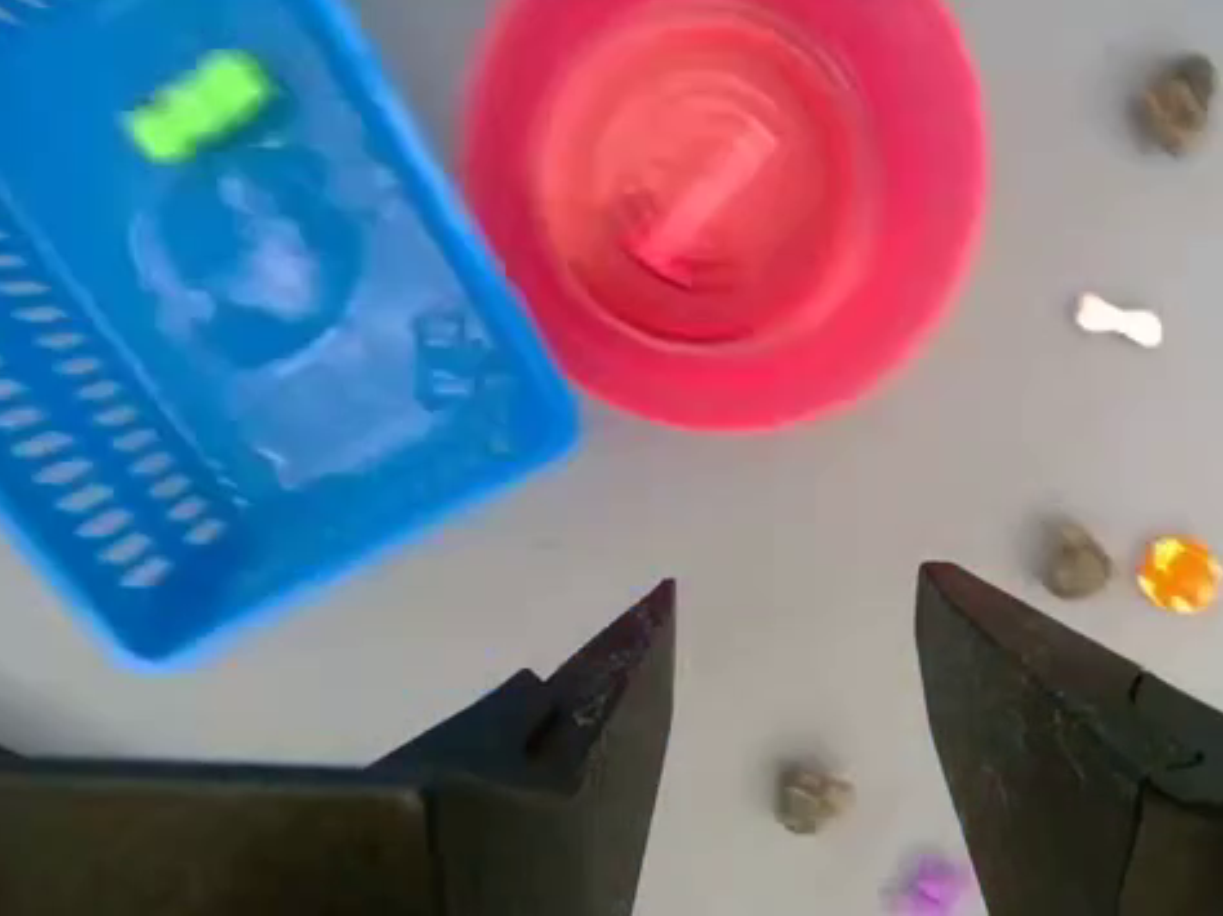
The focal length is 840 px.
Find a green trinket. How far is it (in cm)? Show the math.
Location: (205, 104)
Opposite edges: (139, 151), (262, 65)
Apparent size = √((262 - 139)² + (151 - 65)²) = 150 px
True size ≈ 3.6 cm
Depth = focal length × true size / apparent size = 840 × 3.6 / 150 = 20.2 cm
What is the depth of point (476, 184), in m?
0.198
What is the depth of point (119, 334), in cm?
21.3
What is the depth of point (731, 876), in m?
0.283
